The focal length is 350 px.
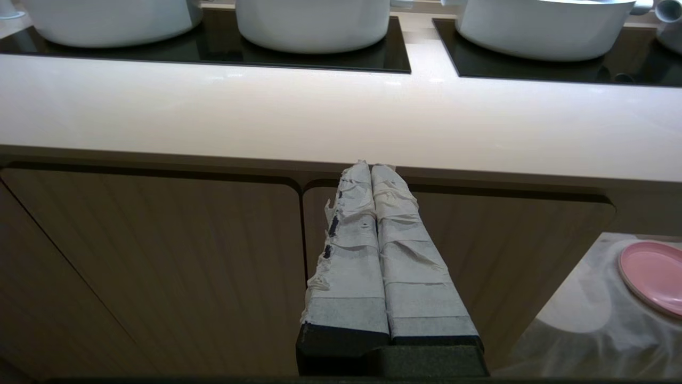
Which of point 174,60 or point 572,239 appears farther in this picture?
point 174,60

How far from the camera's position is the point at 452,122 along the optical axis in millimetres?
489

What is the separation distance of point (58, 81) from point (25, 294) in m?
0.419

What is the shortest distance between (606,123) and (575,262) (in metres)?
0.209

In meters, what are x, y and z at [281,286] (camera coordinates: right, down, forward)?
(-0.104, 0.152, 0.578)

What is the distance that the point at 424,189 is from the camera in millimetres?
434

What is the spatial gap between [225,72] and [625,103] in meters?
0.663

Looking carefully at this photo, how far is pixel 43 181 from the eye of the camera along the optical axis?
459mm

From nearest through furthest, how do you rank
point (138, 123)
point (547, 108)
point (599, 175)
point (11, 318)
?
1. point (599, 175)
2. point (138, 123)
3. point (547, 108)
4. point (11, 318)

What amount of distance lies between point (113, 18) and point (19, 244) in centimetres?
41.7

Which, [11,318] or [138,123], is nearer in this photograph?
[138,123]

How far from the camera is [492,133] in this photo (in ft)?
1.551

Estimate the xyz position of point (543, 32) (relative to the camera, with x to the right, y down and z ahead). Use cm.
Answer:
(36.4, -29.8, 62.8)

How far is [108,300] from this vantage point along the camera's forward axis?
0.653 meters

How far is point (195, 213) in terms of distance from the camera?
1.566 feet

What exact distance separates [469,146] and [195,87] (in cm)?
42.6

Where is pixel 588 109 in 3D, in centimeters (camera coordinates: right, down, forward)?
(38.2, -13.6, 53.7)

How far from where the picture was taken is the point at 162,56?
63.9 cm

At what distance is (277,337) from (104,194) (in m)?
0.417

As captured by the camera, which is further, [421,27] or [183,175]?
[421,27]

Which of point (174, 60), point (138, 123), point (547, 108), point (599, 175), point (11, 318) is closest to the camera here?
point (599, 175)

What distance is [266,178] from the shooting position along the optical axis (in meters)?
0.437

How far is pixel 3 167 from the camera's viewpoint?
459 mm
